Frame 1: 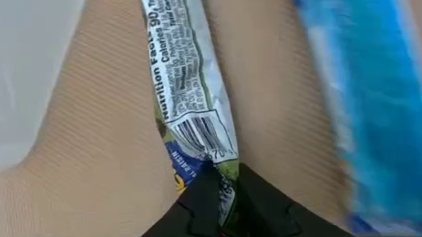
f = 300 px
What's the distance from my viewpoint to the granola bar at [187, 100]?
4.0 in.

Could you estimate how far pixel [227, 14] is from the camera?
5.3 in.

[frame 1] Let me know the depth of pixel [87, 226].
5.5 in.

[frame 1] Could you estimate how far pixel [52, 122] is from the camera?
5.8 in.

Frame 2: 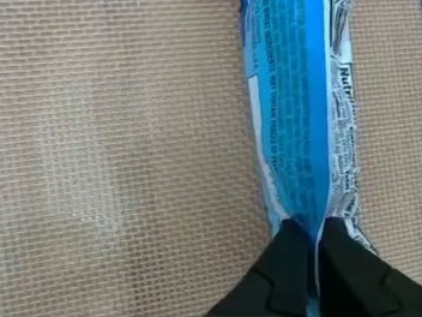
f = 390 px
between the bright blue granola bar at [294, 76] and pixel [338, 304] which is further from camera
The bright blue granola bar at [294, 76].

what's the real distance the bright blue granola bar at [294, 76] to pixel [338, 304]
2.5 in.

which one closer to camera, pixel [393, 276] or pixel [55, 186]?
Pixel [393, 276].

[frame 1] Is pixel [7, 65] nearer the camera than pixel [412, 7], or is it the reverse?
Pixel [412, 7].

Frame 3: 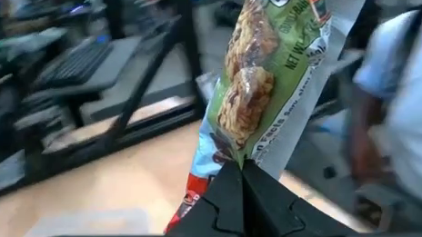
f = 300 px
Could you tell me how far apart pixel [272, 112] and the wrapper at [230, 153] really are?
0.8 in.

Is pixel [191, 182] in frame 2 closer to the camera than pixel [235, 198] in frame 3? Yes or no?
No.

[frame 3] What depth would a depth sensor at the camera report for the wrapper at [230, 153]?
4.2 in.

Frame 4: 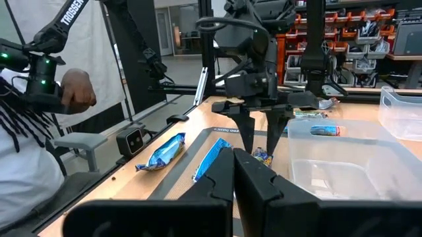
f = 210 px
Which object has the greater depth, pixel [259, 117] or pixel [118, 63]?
Pixel [118, 63].

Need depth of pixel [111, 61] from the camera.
97.8 in.

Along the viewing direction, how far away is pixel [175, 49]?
187.3 in.

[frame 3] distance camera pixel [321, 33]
4.0 in.

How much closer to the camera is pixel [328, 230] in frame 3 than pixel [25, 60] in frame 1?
3.8 in.

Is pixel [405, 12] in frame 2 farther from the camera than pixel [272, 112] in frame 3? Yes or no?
Yes.

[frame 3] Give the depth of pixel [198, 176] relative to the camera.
4.5 in.

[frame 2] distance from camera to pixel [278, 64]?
4.4 in.

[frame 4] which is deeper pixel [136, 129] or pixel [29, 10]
Pixel [29, 10].

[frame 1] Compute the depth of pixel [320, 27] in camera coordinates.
4.2 in.

